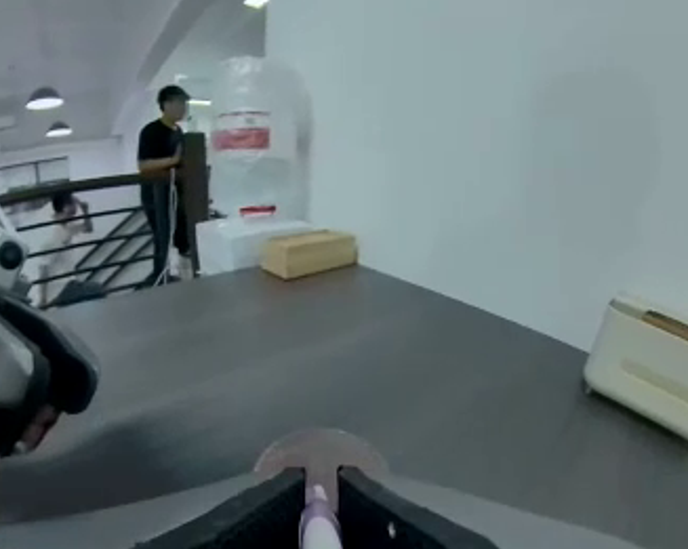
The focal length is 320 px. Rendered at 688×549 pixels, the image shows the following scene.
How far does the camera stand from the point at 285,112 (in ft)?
2.55

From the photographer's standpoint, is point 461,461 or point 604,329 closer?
point 461,461

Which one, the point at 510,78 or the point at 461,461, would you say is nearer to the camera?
the point at 461,461

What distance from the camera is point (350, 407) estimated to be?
32.6 cm

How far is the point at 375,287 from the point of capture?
0.67 meters

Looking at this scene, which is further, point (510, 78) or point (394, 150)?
point (394, 150)

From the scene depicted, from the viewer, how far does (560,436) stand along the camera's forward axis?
0.935 feet

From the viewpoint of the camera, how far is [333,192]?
863 mm

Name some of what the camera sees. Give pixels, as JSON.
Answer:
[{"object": "toothbrush", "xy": [318, 543]}]

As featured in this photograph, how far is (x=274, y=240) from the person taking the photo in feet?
2.37

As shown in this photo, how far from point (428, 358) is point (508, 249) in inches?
10.49

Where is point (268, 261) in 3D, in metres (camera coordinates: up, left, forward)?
(0.031, 0.175, 0.724)

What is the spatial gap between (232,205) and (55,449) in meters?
0.68

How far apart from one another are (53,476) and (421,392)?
0.40 metres

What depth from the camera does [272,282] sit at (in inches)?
26.13

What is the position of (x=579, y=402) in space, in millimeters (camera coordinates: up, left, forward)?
(-153, -304, 337)

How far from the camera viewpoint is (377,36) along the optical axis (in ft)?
2.17

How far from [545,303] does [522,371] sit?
0.16m
